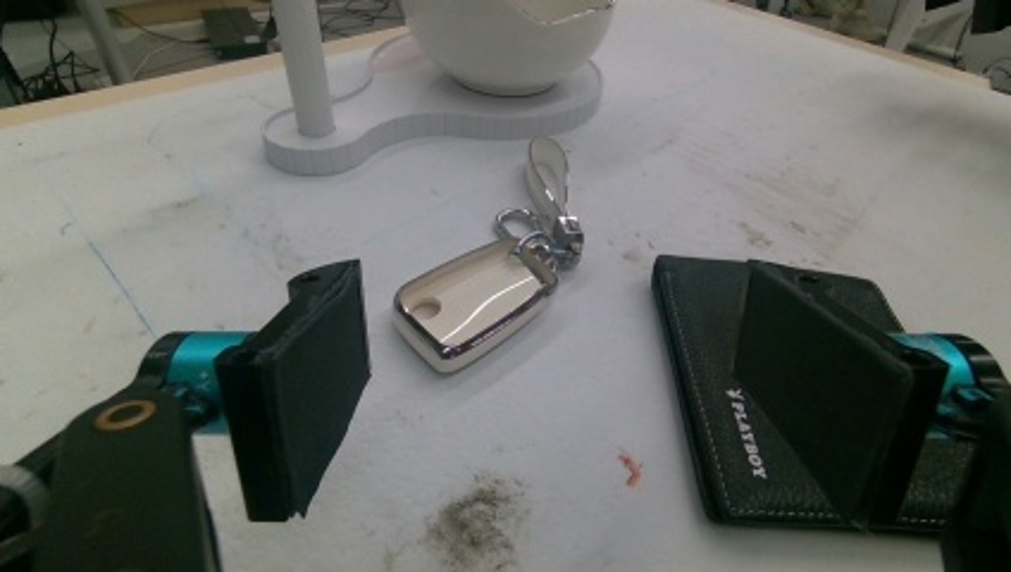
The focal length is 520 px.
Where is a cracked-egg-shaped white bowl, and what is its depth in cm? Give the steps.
Location: (513, 41)
Endpoints: (423, 48), (594, 48)
Size in the image = 594 - 423 = 171 px
Physical size: about 10.6 cm
Depth = focal length * physical size / size in the image = 520 * 10.6 / 171 = 32.2 cm
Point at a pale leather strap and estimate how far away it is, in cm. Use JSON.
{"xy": [549, 177], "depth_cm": 28.4}
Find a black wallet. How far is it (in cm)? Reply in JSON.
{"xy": [714, 382], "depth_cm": 19.0}
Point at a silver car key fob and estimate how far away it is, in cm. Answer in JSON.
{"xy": [475, 306], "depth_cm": 20.8}
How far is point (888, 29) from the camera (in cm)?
209.9
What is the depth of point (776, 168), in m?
0.34
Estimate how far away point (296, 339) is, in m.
0.07
